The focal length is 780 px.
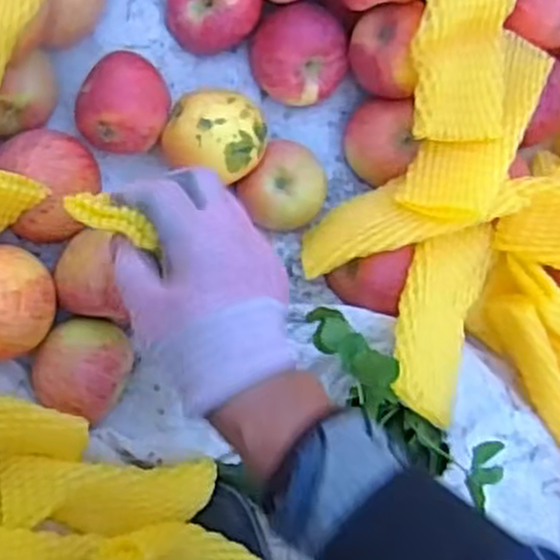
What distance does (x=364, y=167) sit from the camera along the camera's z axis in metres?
0.606

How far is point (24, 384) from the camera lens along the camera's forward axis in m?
0.541

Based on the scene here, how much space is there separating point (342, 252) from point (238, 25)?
18.2 cm

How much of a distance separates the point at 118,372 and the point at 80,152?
0.502 feet

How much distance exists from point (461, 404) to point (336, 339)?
115 mm

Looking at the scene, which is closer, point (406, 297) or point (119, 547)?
point (119, 547)

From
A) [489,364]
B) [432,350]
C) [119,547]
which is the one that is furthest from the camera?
[489,364]

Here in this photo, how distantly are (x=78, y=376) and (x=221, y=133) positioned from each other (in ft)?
0.621

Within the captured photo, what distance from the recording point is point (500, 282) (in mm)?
609

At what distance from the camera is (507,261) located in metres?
0.600

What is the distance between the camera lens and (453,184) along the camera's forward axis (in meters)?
0.546

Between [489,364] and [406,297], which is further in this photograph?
[489,364]

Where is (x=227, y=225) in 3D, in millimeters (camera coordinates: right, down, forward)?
(-28, -29, 402)

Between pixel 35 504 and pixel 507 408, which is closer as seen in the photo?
pixel 35 504

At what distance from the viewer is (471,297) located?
1.927 ft

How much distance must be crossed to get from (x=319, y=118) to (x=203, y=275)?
0.893 feet

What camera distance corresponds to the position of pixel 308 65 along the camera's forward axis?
0.575 metres

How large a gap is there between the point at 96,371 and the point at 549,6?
41.0 centimetres

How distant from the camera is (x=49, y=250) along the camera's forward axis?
22.08 inches

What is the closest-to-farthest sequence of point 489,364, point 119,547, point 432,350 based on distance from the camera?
1. point 119,547
2. point 432,350
3. point 489,364

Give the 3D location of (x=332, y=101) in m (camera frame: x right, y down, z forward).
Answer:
(0.041, -0.143, 0.612)

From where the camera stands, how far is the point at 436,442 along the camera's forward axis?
55.6 centimetres

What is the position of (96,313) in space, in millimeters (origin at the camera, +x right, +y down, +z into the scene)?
(-125, 22, 524)
